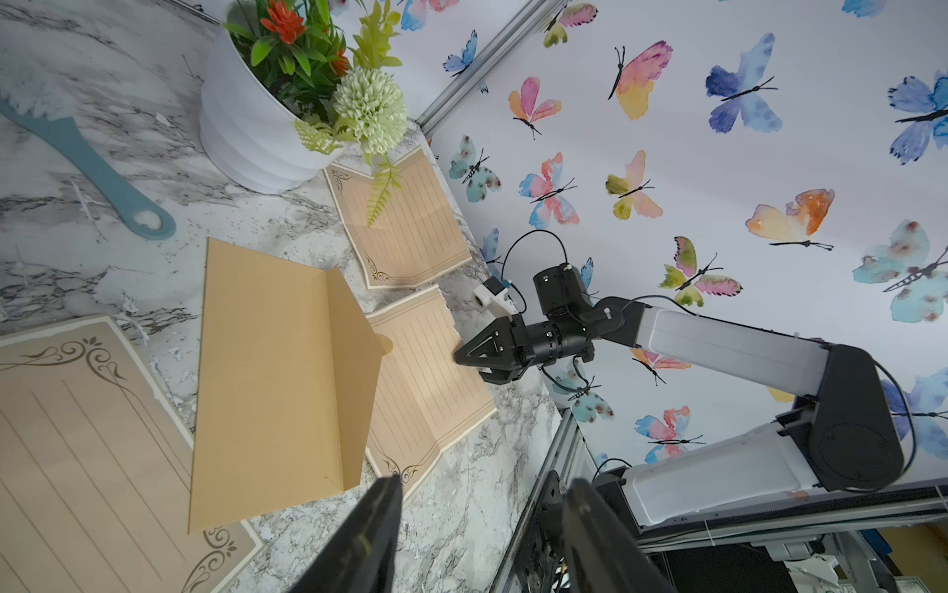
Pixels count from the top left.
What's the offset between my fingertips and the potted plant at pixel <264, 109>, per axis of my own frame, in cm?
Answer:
left by 17.6 cm, up by 9.7 cm, forward by 24.8 cm
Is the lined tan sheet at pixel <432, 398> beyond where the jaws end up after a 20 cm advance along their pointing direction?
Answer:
yes
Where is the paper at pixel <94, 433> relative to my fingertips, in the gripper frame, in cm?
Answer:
left by 23.2 cm, down by 6.8 cm, forward by 8.3 cm
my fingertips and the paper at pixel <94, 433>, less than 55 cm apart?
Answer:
yes
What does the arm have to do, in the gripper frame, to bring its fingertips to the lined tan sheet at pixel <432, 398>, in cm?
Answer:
left by 5.7 cm, down by 20.0 cm, forward by 25.8 cm
